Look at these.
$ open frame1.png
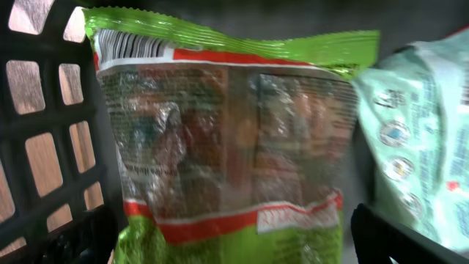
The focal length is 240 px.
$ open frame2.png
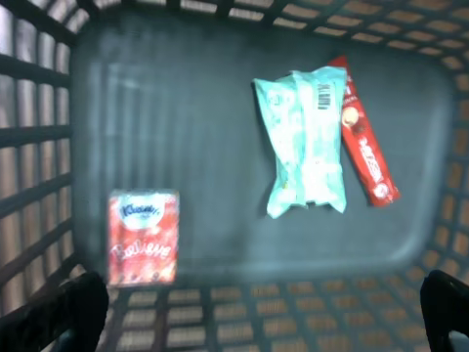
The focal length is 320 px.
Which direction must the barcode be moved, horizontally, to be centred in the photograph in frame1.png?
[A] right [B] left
A
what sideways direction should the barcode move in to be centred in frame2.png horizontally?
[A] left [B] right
A
